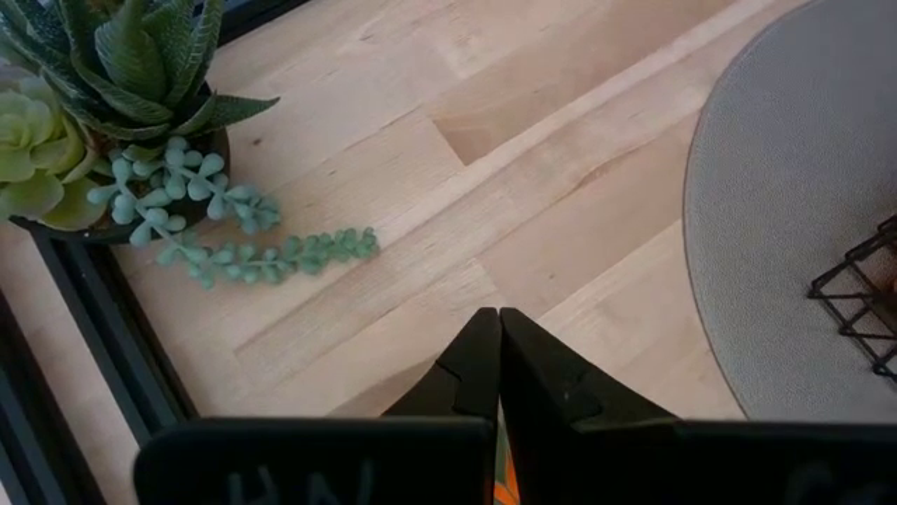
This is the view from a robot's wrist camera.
<question>side-to-side offset of the green leaf seen at (126, 46) from fingertips
Measure in cm.</question>
<answer>12.6 cm left</answer>
<question>Along the approach vector, what's the offset from the TCP to the green leaf seen at (126, 46) in cm?</question>
<answer>7.8 cm</answer>
<question>How much up-down offset separates the green leaf seen at (126, 46) from the TCP's approach line in the tool frame in cm?</question>
<answer>7.1 cm up</answer>
